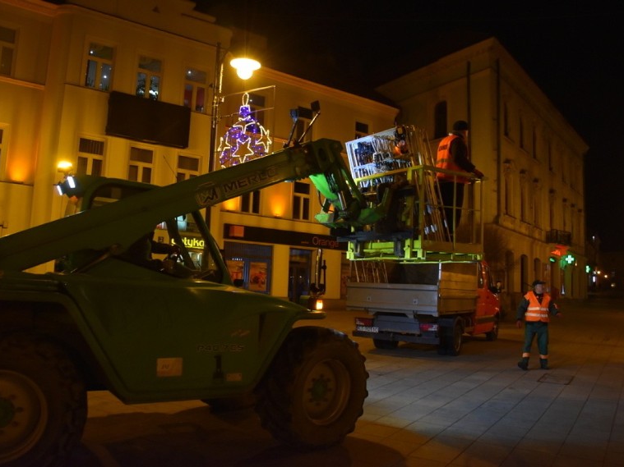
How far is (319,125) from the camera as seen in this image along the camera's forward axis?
2865 centimetres

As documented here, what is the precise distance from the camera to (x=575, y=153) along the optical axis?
166 feet

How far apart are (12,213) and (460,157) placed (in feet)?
54.3

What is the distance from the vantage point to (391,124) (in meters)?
32.8

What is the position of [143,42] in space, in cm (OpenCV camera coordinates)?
(-658, -748, 2141)

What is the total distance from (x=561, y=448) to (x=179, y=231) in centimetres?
458

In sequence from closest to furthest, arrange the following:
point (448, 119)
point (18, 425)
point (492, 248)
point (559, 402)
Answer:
point (18, 425) → point (559, 402) → point (492, 248) → point (448, 119)

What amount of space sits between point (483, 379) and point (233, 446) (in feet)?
19.0

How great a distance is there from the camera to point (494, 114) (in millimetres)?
31832

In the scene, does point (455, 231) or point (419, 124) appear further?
point (419, 124)

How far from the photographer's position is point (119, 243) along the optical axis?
182 inches

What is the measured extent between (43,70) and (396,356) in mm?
16819

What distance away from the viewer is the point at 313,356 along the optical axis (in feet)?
17.3

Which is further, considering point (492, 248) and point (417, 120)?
point (417, 120)

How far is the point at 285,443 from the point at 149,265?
2.14 metres

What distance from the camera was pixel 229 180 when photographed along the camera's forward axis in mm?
5387

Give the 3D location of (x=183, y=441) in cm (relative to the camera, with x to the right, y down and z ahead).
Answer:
(-131, 213, 561)

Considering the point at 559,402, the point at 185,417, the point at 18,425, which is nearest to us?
the point at 18,425

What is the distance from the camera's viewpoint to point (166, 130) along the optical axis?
21770 millimetres

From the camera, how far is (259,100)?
86.9ft

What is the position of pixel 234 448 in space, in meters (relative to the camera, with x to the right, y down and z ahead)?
(-0.76, 2.12, 5.38)

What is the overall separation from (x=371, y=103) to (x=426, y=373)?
22991mm

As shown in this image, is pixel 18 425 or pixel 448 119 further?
pixel 448 119
